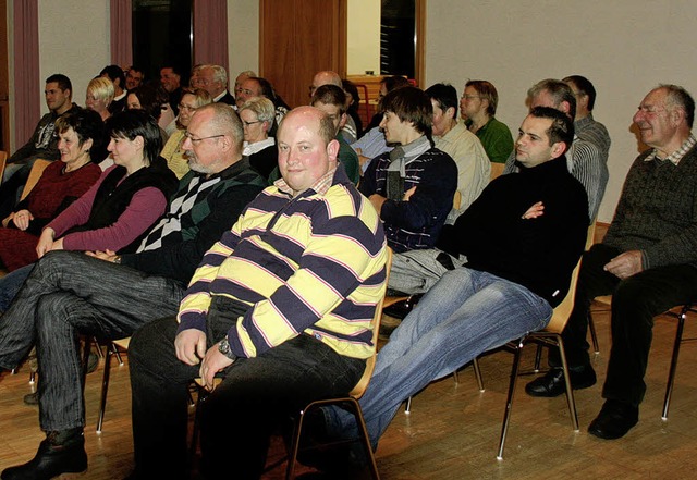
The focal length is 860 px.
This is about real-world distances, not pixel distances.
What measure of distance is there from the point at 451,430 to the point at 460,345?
0.43m

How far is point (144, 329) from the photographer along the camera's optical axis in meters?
2.61

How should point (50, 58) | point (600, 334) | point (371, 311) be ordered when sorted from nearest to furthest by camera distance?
point (371, 311)
point (600, 334)
point (50, 58)

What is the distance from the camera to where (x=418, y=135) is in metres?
3.52

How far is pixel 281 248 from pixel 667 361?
230 cm

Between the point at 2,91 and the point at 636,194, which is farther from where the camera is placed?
the point at 2,91

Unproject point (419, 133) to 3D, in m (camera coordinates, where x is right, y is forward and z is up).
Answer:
(0.29, 3.52, 0.44)

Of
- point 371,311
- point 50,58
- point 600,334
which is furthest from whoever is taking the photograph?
point 50,58

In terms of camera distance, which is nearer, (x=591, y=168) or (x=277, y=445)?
(x=277, y=445)

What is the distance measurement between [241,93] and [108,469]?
3978 mm

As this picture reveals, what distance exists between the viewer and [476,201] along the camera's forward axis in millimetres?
3402

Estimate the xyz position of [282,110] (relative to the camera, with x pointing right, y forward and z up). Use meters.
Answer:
(-0.46, 5.96, 0.90)

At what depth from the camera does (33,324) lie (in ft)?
9.35

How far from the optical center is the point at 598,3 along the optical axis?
20.9ft

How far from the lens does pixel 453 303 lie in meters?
3.06

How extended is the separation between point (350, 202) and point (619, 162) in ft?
14.8

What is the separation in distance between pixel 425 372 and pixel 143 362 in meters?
0.91

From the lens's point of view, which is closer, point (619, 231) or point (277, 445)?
point (277, 445)

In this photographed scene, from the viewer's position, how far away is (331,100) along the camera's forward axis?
16.5ft

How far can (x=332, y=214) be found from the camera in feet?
7.66

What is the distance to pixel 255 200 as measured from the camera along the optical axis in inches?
105

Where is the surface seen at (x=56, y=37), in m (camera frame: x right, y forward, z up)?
(-3.21, 9.45, 2.22)

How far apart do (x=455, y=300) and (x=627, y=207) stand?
111cm
